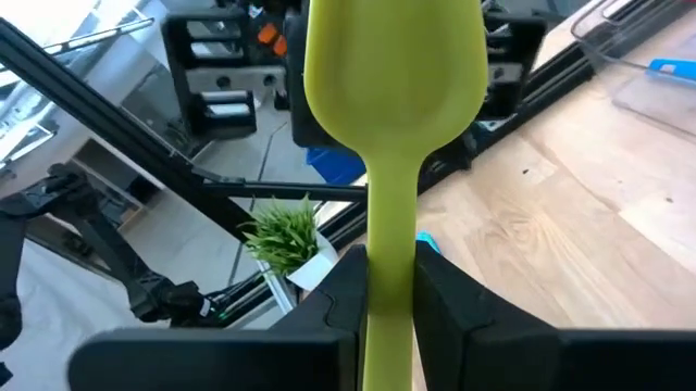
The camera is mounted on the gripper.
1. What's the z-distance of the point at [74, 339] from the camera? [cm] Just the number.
184.7
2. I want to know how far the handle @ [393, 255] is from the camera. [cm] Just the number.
9.1
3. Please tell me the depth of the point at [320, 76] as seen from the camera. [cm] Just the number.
8.1
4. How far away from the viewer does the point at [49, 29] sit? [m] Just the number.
3.515
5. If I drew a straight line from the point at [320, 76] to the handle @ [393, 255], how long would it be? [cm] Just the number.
4.8
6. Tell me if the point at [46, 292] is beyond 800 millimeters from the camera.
Yep
